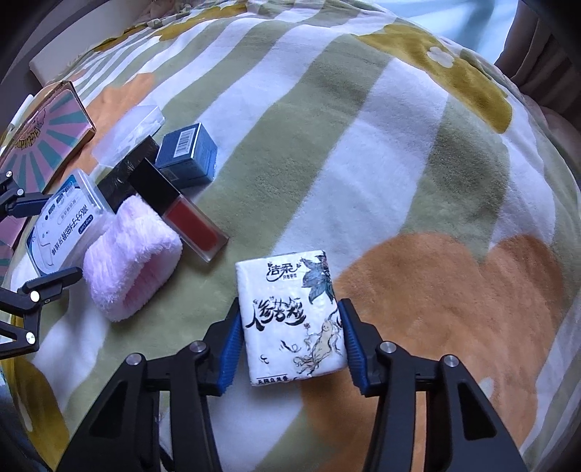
From the image, the width of the tissue pack seen at (291, 316) is estimated at 4.6 cm.
